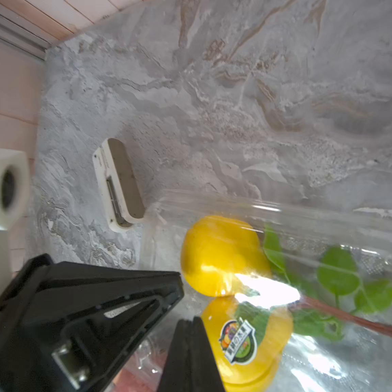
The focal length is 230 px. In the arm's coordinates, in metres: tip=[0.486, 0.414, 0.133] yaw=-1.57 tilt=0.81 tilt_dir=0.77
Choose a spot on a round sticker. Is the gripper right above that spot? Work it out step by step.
Round sticker: pixel (237, 341)
Going straight down, the gripper lands at: (247, 297)
Error right in the image ≈ -0.001 m
Error up in the image ≈ -0.021 m
Image right, in the arm's axes = (cos(yaw), sin(yaw)) = (cos(-1.57), sin(-1.57)) = (0.001, -1.000)
Image up, in the arm's axes = (-sin(yaw), cos(yaw)) = (1.000, 0.001)
Move = error right × image right + error up × image up = -0.001 × (0.001, -1.000) + (-0.021) × (1.000, 0.001) = (-0.021, 0.001) m
Goal = tip + move = (0.486, 0.414) + (-0.021, 0.001) = (0.465, 0.415) m
Length of the move = √((-0.021)² + 0.001²) = 0.021 m
Lined up (within 0.02 m)? 0.021 ≥ 0.02, so no
